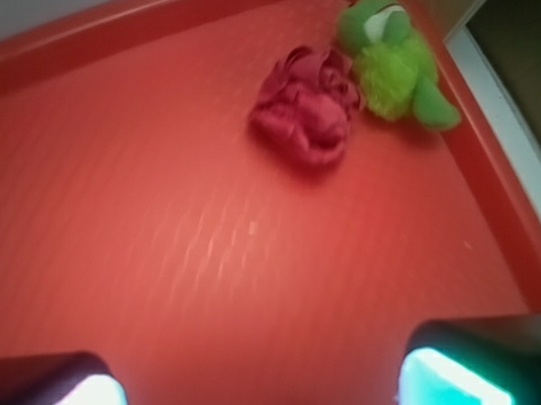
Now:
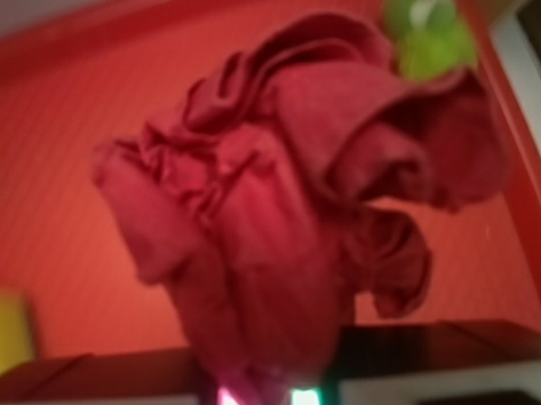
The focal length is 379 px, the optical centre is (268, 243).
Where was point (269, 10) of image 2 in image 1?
[223, 34]
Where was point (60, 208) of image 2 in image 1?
[6, 254]
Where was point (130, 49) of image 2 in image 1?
[79, 79]
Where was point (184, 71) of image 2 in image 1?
[138, 99]
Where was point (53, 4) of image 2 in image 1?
out of view
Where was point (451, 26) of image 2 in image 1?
[409, 37]
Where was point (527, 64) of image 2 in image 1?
[483, 73]
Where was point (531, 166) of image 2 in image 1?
[501, 171]
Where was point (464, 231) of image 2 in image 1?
[443, 243]
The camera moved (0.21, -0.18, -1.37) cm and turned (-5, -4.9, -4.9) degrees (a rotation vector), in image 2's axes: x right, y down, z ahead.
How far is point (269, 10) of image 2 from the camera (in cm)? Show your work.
In image 1: (223, 34)
Lens distortion: too large to triangulate
Depth ≈ 19.9 cm
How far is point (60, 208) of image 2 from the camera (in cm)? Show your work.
In image 1: (6, 254)
Lens distortion: too large to triangulate
Depth ≈ 18.7 cm
